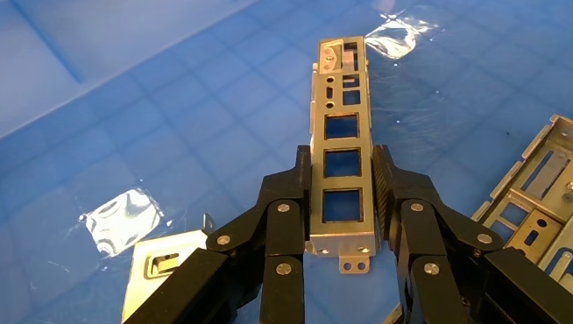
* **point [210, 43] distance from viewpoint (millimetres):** 280
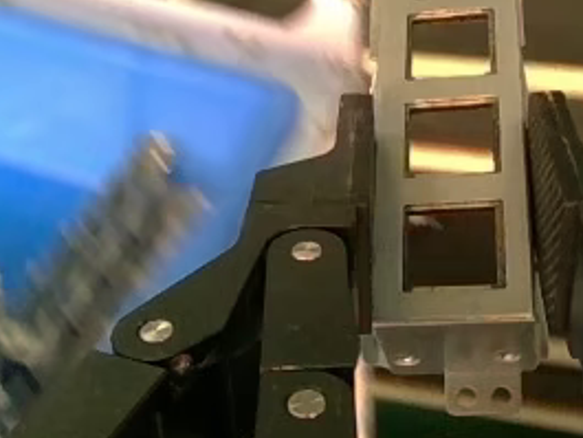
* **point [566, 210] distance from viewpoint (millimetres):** 129
